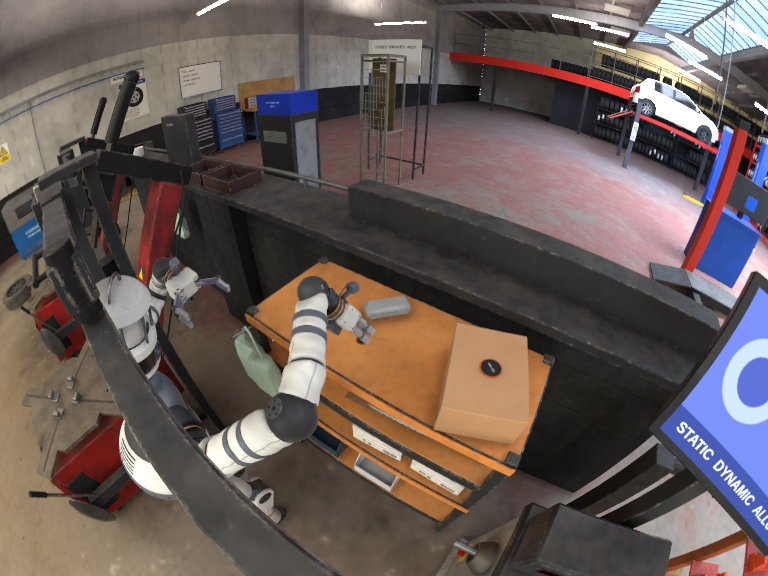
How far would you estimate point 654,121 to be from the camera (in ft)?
22.431

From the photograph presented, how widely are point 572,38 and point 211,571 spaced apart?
24.528 meters

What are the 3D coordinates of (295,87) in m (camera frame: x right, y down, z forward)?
(-2.513, -5.692, 7.701)

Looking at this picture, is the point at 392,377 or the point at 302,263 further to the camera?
the point at 302,263

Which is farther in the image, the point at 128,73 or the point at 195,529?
the point at 195,529

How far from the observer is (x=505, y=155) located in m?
6.664

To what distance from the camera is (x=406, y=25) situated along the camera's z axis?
33.147ft

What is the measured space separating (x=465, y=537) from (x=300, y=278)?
144.8 centimetres

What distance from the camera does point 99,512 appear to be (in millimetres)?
822

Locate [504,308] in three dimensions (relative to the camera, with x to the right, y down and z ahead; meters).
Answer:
(0.362, 0.062, 0.921)

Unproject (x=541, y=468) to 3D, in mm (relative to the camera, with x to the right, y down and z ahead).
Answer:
(833, 955, 1381)

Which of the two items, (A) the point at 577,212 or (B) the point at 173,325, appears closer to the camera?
(B) the point at 173,325

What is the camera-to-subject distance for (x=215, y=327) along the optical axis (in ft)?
7.461

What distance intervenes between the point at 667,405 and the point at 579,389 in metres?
0.703

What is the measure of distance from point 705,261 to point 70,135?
436.64 inches

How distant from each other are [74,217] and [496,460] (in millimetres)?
1277

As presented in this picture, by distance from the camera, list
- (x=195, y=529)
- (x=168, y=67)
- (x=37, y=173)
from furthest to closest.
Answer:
(x=168, y=67) → (x=37, y=173) → (x=195, y=529)

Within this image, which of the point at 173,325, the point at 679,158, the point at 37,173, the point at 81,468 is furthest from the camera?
the point at 679,158

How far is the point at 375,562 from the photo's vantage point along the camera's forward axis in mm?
1126

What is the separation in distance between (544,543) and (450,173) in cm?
542.6

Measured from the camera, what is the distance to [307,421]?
473mm

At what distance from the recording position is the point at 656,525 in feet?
3.422

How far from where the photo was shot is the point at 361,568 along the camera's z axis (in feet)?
3.604
